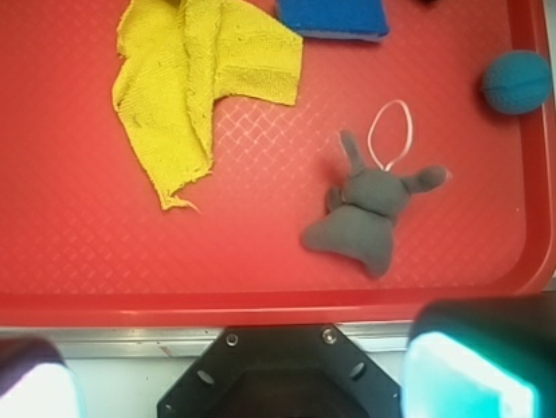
- Give the pixel coordinates of a blue sponge.
- 335,12
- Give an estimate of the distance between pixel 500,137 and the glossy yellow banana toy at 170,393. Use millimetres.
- I can't answer that: there isn't a glossy yellow banana toy in the photo.
- Is a yellow cloth visible? (yes/no)
- yes
- Could you estimate how far pixel 547,113 is from the camera, in millimetres?
- approximately 288mm
- Is a grey stuffed rabbit in the frame? (yes/no)
- yes
